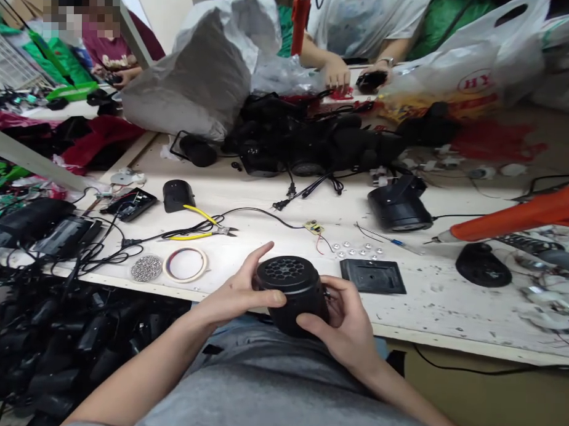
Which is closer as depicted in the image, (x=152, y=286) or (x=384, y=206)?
(x=152, y=286)

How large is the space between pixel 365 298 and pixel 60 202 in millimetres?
672

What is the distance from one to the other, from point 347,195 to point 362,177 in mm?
75

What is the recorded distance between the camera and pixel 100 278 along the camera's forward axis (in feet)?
1.048

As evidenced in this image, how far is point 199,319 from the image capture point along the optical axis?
0.687 ft

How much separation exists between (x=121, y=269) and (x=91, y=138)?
1.647ft

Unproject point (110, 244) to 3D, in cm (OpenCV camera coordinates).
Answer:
(-39.8, 9.8, 35.8)

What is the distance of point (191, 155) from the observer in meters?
0.481

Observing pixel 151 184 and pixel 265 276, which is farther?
pixel 151 184

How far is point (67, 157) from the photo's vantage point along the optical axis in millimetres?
401

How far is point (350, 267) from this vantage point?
36.5 cm

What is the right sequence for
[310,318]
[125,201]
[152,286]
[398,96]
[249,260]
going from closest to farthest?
[310,318]
[249,260]
[152,286]
[125,201]
[398,96]

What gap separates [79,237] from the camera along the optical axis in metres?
0.325

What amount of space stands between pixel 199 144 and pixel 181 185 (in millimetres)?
174

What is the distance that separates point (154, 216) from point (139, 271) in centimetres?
17.1

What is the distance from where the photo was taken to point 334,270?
394 mm

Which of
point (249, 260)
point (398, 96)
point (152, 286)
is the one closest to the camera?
point (249, 260)

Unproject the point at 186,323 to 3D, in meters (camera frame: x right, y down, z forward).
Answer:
(-0.118, 0.178, 0.210)

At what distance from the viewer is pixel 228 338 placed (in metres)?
0.349

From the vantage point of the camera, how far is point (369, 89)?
0.804m

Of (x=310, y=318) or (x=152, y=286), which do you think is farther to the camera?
(x=152, y=286)

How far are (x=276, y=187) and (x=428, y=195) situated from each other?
328 mm

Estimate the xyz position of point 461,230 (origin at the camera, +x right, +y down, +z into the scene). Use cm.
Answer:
(23.6, 3.3, 33.8)
